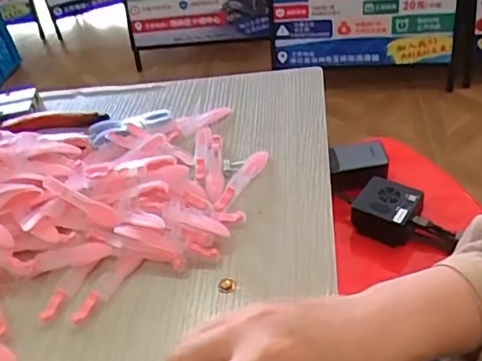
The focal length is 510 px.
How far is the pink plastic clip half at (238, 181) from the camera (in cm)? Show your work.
Opposite edges: (266, 151), (214, 209)
Actual size ≈ 6.3 cm
Size in pixels = sqrt((266 - 214)^2 + (209 - 151)^2) = 78 px
Depth = focal length * actual size / size in pixels = 510 * 6.3 / 78 = 41.2 cm
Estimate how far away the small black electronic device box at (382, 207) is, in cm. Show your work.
Opposite edges: (351, 203), (414, 228)
Actual size ≈ 9.5 cm
Size in pixels = sqrt((414 - 351)^2 + (228 - 203)^2) = 68 px
Depth = focal length * actual size / size in pixels = 510 * 9.5 / 68 = 71.2 cm
